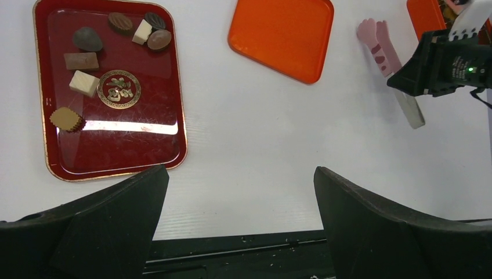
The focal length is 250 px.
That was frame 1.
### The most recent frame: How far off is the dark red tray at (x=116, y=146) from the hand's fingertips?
10.3 inches.

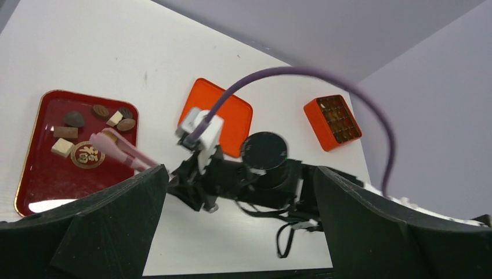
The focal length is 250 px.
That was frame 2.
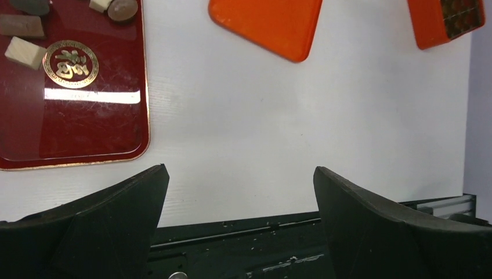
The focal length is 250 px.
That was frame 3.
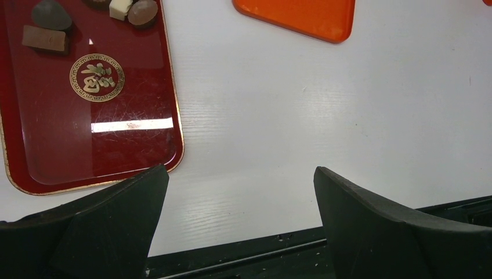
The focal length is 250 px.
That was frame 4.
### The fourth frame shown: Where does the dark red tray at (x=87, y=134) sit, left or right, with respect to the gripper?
Left.

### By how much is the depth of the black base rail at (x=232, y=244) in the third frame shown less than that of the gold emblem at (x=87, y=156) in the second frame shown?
2.8 inches.

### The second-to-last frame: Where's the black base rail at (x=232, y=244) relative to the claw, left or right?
Left.

